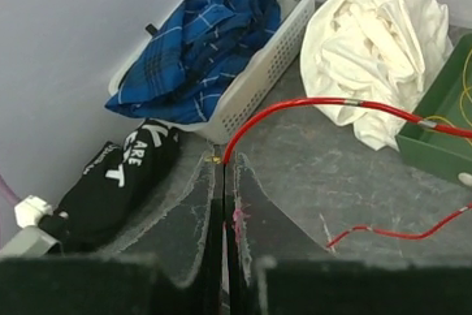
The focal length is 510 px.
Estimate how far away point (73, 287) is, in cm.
3.3
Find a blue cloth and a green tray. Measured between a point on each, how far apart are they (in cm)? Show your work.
Blue cloth: at (213, 33), depth ≈ 72.8 cm
Green tray: at (441, 155), depth ≈ 59.9 cm
Offset across the image ≈ 31.7 cm
Depth offset = 72.8 - 59.9 = 12.9 cm
Distance = sqrt(offset across the image^2 + depth offset^2) = sqrt(31.7^2 + 12.9^2) = 34.2 cm
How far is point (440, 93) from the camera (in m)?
0.682
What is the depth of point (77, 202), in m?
0.813
